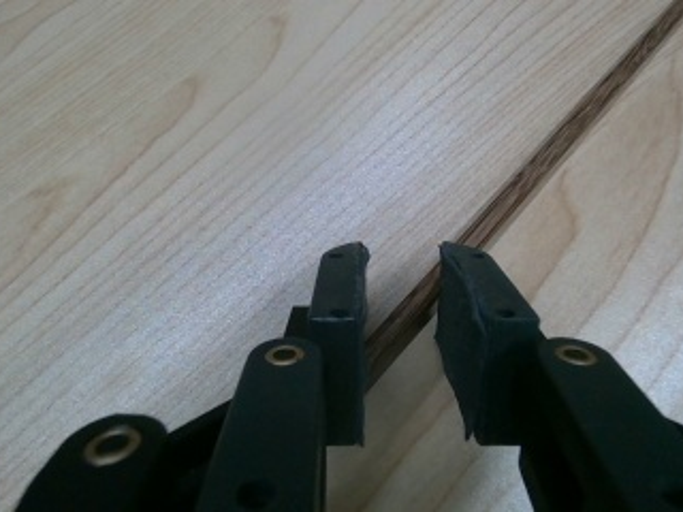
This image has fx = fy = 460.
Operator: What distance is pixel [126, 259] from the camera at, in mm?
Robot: around 119 millimeters
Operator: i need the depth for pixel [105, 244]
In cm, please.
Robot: around 12.1 centimeters
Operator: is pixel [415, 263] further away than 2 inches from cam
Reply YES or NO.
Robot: YES
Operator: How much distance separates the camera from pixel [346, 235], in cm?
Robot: around 11.9 centimeters
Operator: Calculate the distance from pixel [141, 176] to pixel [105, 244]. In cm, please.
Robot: around 2.1 centimeters
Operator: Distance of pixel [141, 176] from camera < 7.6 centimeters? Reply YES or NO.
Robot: NO
